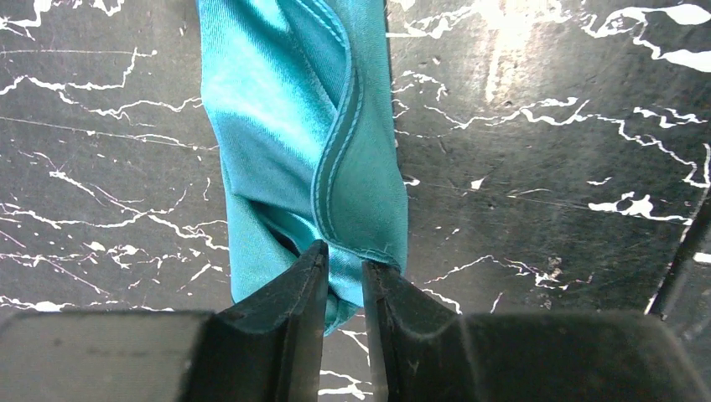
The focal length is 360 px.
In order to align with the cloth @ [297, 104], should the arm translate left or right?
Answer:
Should be left.
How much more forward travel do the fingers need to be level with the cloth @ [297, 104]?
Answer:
Something like 55 millimetres.
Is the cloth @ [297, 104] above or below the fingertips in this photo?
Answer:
The cloth @ [297, 104] appears above the fingertips in the photo.
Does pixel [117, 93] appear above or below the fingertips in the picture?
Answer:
Pixel [117, 93] appears above the fingertips in the picture.
